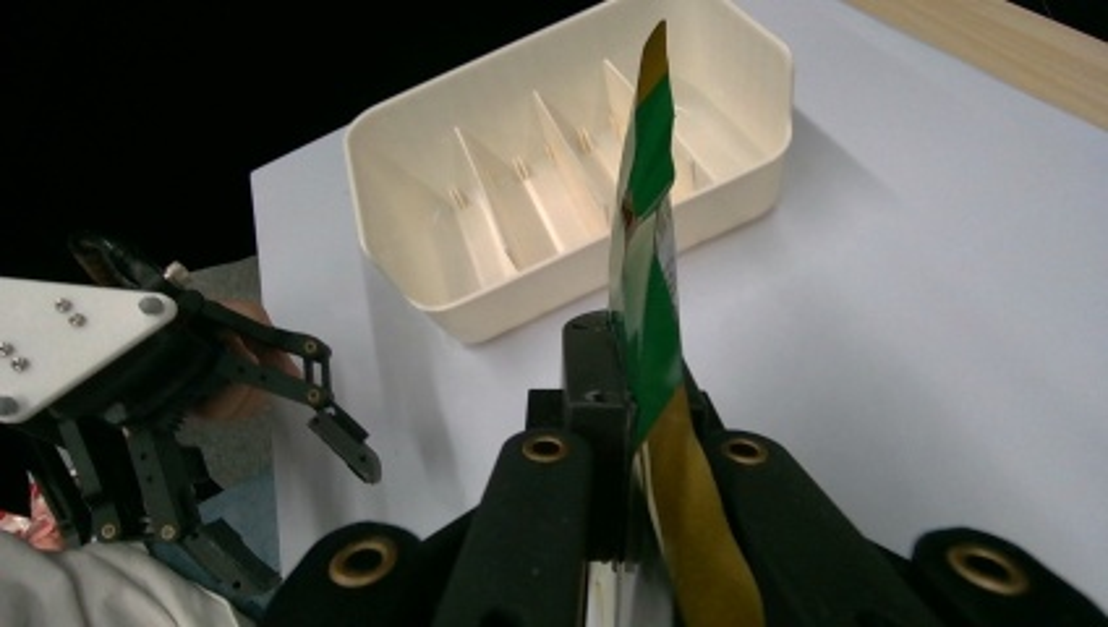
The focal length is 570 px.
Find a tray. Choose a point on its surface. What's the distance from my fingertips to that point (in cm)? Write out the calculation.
Where the fingertips would meet: at (598, 346), depth ≈ 11.2 cm
Tray: at (563, 184), depth ≈ 39.9 cm
Ahead = object depth − fingertip depth = 39.9 − 11.2 = 28.7 cm
Right of the fingertips ≈ -0.2 cm
Down from the fingertips ≈ -9.7 cm
Straight-line distance = √(ahead² + right² + down²) = √(28.7² + (-0.2)² + (-9.7)²) = 30.3 cm
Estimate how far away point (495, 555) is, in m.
0.055
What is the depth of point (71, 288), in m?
0.204
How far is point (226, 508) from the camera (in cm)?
45.6
